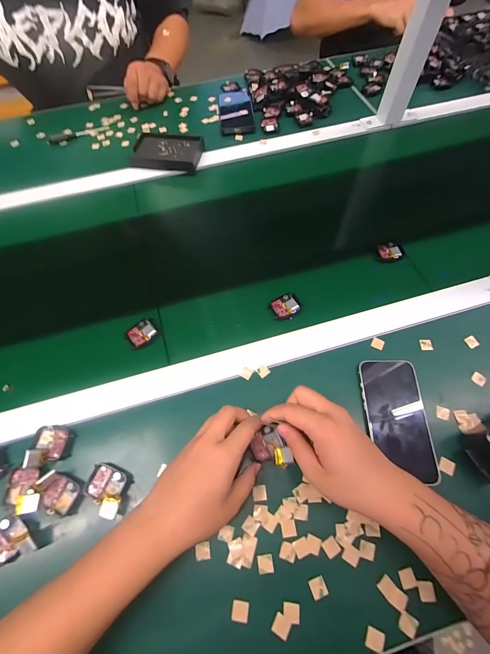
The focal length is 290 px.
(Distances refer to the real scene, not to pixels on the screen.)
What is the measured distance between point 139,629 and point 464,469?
1.270 ft

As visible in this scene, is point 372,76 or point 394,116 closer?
point 394,116

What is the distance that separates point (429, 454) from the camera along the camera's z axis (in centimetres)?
34.4

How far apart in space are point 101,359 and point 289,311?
712mm

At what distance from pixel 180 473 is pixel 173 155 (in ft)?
1.928

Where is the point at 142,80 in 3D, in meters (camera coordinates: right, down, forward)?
(-0.233, -0.563, 0.666)

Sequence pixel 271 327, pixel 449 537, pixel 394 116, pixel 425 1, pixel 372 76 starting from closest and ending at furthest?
1. pixel 449 537
2. pixel 271 327
3. pixel 425 1
4. pixel 394 116
5. pixel 372 76

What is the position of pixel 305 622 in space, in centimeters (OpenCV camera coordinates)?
(6.0, 29.2, 28.9)

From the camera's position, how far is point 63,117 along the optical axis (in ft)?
2.322

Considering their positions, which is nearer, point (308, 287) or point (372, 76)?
point (308, 287)

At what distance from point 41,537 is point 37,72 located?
3.083 ft

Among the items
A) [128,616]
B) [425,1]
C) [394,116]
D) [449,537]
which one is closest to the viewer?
[449,537]

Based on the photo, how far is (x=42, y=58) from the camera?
665 millimetres

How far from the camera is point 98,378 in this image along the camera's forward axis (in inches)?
35.40

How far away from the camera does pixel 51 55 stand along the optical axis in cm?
66.4

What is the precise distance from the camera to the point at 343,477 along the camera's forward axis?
0.856 feet

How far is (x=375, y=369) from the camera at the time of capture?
1.248 feet

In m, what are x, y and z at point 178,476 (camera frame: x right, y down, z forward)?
(-0.063, 0.141, 0.275)

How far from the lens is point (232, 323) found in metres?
0.448

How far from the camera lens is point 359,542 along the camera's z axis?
0.315m

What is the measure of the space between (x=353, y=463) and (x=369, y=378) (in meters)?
0.142

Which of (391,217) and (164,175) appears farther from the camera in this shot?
(391,217)

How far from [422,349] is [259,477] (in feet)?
0.924
